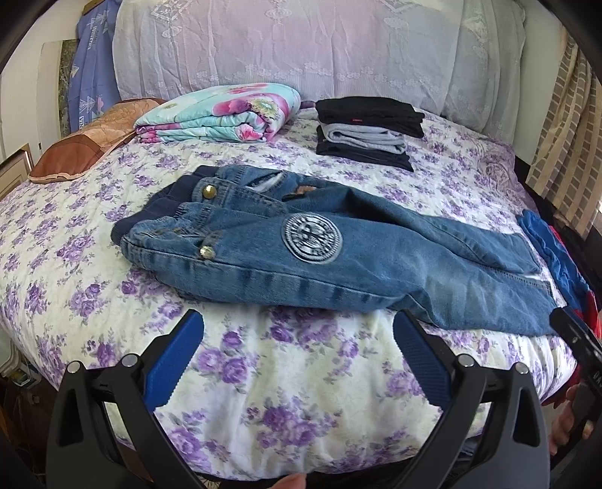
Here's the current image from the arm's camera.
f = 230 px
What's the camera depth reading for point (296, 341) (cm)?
Point (296, 341) appears at a camera distance of 19.0 cm.

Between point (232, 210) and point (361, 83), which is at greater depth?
Of point (232, 210) and point (361, 83), the one with the larger depth is point (361, 83).

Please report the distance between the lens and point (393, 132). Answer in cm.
The distance between the lens and point (393, 132) is 51.7 cm.

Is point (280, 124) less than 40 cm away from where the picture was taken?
No

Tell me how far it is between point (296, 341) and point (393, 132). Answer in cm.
From point (296, 341) to point (393, 132) it is 56.3 cm.

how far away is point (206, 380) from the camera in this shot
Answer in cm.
The camera sees point (206, 380) at a depth of 15.0 cm.

